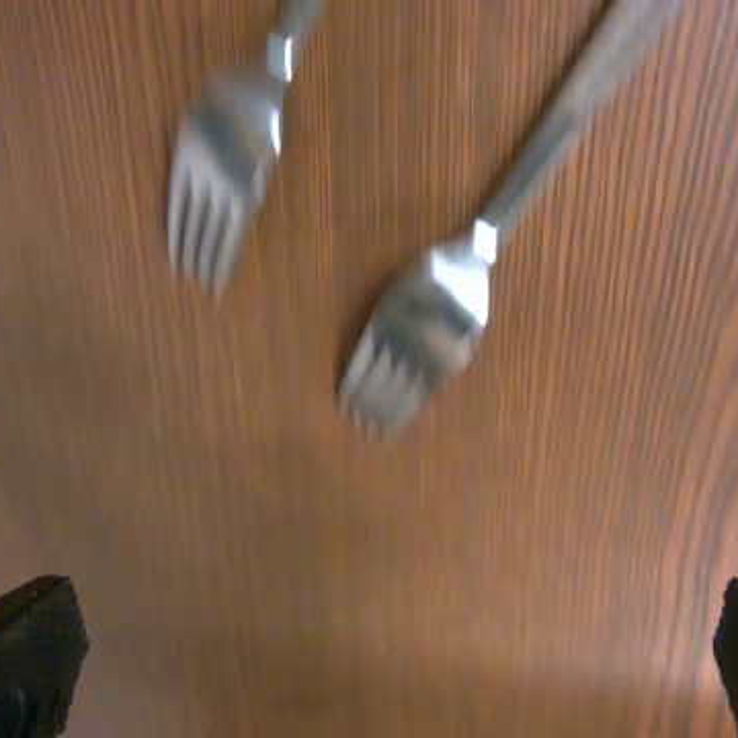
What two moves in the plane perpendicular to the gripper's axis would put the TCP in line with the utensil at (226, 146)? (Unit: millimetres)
Left by 50 mm, then up by 49 mm.
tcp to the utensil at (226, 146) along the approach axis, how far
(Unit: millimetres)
About 133 mm.
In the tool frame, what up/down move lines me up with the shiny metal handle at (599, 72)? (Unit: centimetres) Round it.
Up by 7 cm.
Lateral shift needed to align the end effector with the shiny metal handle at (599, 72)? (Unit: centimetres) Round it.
Right by 5 cm.
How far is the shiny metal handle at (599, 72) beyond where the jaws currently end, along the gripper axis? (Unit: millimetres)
About 118 mm.
